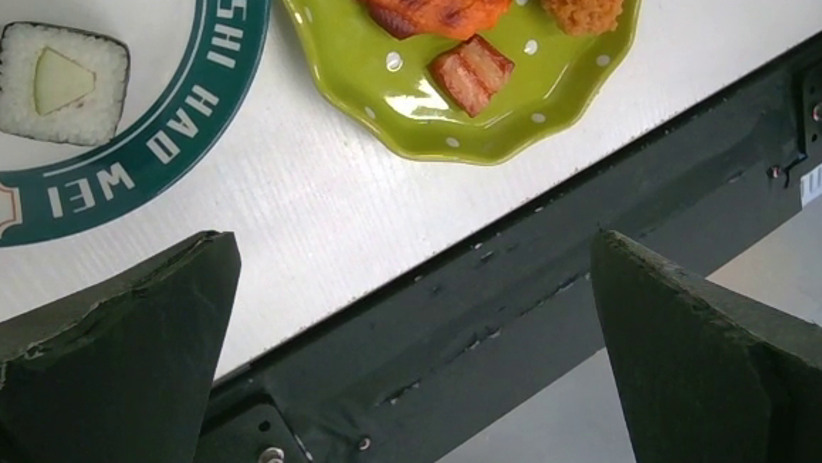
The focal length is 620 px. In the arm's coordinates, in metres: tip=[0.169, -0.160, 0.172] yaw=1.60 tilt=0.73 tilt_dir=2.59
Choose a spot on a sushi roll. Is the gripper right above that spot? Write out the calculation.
Sushi roll: pixel (64, 64)
Going straight down, the gripper lands at: (265, 125)
Error right in the picture ~ -0.076 m
Error up in the picture ~ 0.034 m
Picture right, in the arm's axes = (cos(yaw), sin(yaw)) = (cos(1.60), sin(1.60)) = (-0.029, 1.000)
Picture up, in the arm's axes = (-sin(yaw), cos(yaw)) = (-1.000, -0.029)
Move = error right * picture right + error up * picture up = -0.076 * (-0.029, 1.000) + 0.034 * (-1.000, -0.029) = (-0.032, -0.077) m
Goal = tip + move = (0.169, -0.160) + (-0.032, -0.077) = (0.137, -0.237) m
Distance to move = sqrt((-0.032)**2 + (-0.077)**2) = 0.083 m
Lined up (within 0.02 m)? 0.083 >= 0.02, so no
